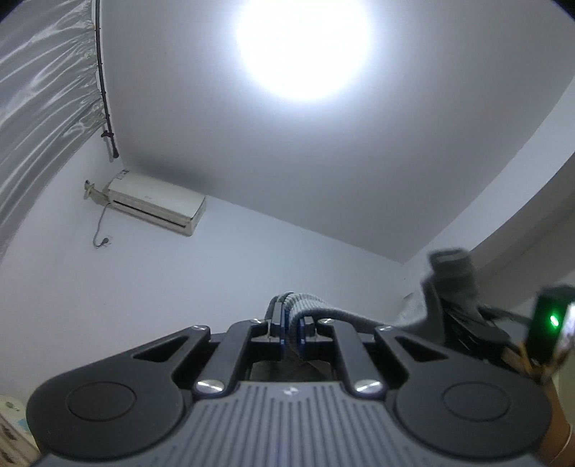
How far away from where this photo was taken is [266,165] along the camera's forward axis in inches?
64.57

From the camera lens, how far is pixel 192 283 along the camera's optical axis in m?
1.590

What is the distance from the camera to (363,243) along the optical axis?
203.1 centimetres

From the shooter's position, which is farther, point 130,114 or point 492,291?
point 492,291

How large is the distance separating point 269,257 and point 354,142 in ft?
3.075

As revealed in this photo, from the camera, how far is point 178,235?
5.718 ft

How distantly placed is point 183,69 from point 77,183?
1.101 m

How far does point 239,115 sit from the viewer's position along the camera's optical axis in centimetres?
139.3

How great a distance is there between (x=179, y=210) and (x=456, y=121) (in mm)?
1769

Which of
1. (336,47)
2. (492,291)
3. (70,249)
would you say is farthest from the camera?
(492,291)

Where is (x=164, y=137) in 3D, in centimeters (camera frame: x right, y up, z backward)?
(-84.2, 73.0, -158.3)

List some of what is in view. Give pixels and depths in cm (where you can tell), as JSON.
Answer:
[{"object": "bright ceiling lamp", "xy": [302, 46], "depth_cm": 102.2}, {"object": "garment", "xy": [305, 305]}, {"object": "wall air conditioner", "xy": [154, 201], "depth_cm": 165.4}, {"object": "pale curtain", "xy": [39, 93]}]

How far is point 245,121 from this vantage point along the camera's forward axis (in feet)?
4.655

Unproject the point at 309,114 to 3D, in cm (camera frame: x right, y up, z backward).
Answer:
(11.3, 70.0, -131.6)

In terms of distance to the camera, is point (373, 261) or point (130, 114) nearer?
point (130, 114)

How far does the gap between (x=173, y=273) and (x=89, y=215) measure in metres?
0.885

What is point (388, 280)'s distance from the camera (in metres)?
1.992

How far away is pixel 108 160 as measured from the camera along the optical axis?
1691 millimetres
